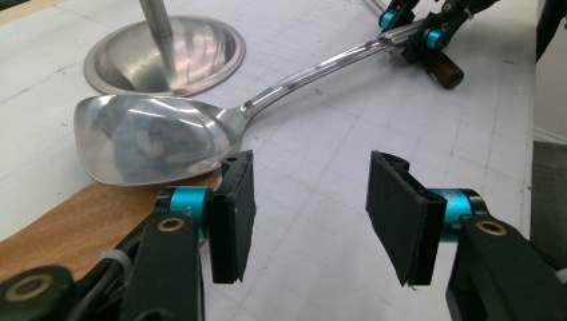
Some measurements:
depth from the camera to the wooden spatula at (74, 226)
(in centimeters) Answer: 16.0
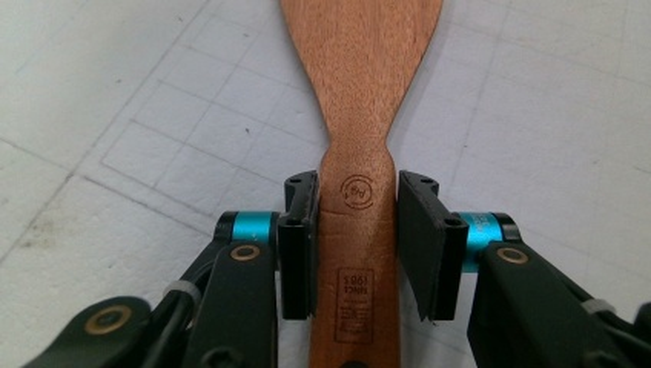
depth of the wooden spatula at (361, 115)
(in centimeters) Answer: 10.5
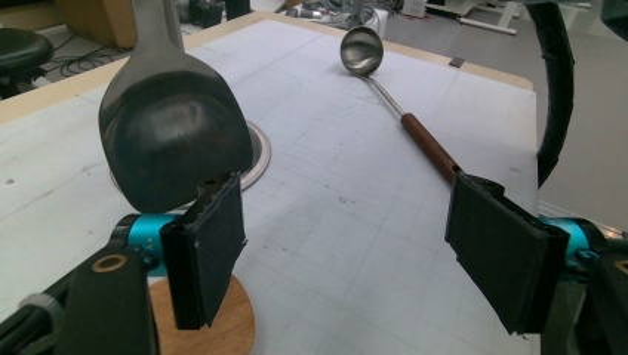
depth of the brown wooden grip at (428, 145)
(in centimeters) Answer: 33.8
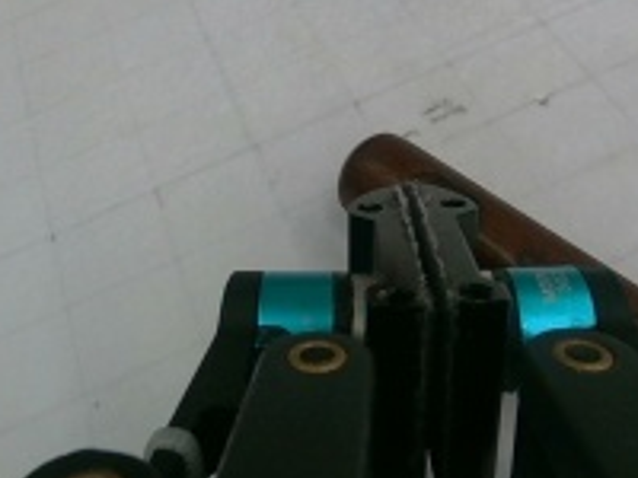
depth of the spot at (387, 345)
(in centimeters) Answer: 7.4
